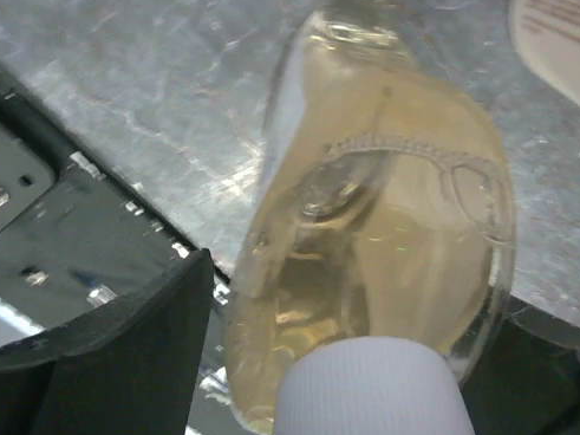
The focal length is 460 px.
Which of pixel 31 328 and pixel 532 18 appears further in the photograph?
pixel 31 328

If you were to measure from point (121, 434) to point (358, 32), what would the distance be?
6.75 inches

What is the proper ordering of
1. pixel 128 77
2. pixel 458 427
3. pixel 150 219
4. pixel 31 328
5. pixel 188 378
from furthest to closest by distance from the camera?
pixel 31 328, pixel 150 219, pixel 128 77, pixel 188 378, pixel 458 427

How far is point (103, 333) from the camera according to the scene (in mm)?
86

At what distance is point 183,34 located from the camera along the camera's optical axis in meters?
0.202

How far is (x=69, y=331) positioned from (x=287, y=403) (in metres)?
0.043

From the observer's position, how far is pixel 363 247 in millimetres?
102

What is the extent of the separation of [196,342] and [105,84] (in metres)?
0.139

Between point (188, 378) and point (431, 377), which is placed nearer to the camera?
point (431, 377)

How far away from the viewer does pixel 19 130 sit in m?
0.229

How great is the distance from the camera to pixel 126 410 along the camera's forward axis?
8.9cm

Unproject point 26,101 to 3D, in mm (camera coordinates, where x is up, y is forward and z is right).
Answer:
(55, 224, -123)

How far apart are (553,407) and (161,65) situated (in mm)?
198

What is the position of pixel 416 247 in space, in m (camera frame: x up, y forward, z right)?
(-0.007, 0.100, 0.028)

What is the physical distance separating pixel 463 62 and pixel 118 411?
7.43 inches

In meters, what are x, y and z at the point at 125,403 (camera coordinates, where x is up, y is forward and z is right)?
(-0.035, 0.088, -0.030)

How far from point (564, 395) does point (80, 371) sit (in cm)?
7.2

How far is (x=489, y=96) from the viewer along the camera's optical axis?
0.207 metres

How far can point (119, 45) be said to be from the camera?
207mm

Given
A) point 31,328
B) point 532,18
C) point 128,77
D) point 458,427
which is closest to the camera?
point 458,427

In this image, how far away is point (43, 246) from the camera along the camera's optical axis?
0.867 feet

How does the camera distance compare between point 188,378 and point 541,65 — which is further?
point 541,65

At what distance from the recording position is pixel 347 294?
0.099m
